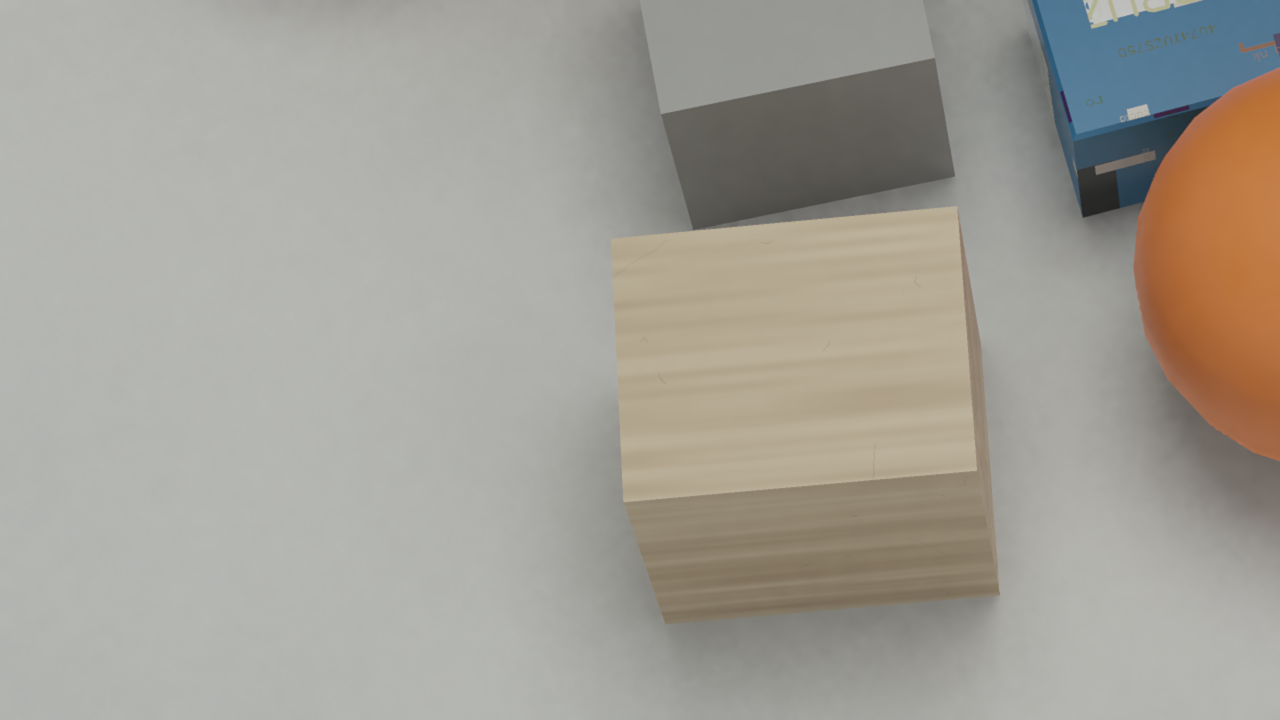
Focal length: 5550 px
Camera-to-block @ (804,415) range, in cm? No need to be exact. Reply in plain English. From the viewpoint of this photo, the block @ (804,415) is 91 centimetres away.
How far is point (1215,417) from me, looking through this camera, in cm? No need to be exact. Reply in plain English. Relative to the camera, point (1215,417) sits at a depth of 93 centimetres.
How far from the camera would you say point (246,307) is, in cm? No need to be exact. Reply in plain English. Relative to the camera, point (246,307) sits at a depth of 100 centimetres.
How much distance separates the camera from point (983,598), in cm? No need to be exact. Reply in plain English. In this image, the depth of point (983,598) is roughly 96 centimetres.
